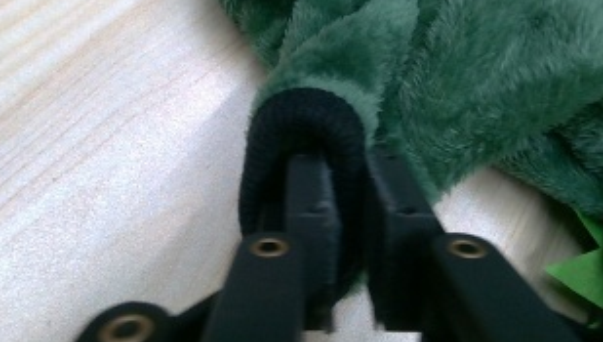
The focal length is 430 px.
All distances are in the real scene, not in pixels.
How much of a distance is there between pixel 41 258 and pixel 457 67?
10.8 cm

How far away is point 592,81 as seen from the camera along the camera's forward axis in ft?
0.344

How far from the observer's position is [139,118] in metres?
0.116

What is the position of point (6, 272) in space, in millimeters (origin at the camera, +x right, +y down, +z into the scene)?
(-69, 24, 100)

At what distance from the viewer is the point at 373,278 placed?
0.260 feet

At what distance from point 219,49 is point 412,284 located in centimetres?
8.9

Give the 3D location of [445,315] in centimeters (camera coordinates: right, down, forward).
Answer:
(2.1, 2.1, 6.2)

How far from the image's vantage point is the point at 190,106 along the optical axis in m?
0.120

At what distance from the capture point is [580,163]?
10.5 cm

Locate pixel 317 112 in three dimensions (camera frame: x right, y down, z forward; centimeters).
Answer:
(0.3, -1.2, 8.3)

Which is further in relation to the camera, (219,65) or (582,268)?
(219,65)

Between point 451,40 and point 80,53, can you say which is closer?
point 451,40

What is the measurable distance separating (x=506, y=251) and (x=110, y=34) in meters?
0.132

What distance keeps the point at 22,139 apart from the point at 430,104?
10.3 cm

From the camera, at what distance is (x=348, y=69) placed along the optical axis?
0.092m

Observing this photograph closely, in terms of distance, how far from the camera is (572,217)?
132mm

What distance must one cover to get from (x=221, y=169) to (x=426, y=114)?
56 mm

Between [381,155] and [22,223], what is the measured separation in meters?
0.087

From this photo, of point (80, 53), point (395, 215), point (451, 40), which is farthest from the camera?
point (80, 53)

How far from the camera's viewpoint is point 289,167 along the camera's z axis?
0.277ft

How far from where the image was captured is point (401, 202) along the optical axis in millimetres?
75

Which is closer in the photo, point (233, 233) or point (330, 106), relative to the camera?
point (330, 106)

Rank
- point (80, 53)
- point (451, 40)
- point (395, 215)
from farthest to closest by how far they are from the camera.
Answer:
point (80, 53)
point (451, 40)
point (395, 215)
